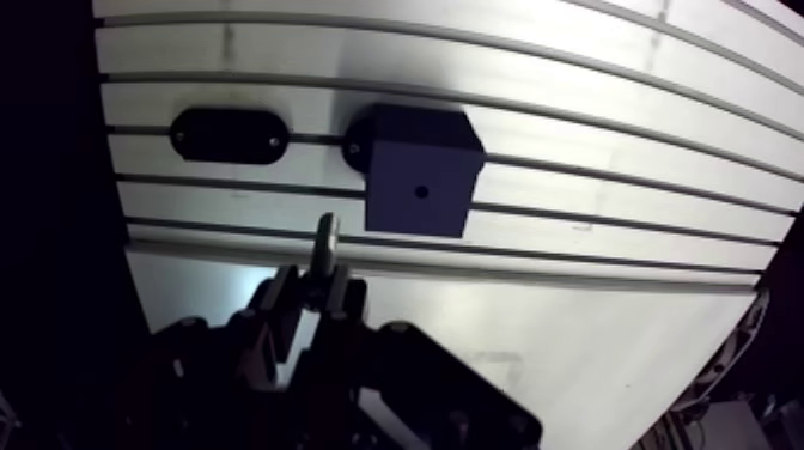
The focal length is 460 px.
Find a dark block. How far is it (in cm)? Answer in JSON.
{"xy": [428, 154], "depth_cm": 30.4}
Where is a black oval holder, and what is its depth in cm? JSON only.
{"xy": [219, 134], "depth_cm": 34.6}
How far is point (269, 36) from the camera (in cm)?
31.3
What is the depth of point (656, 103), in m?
0.35
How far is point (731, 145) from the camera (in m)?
0.38
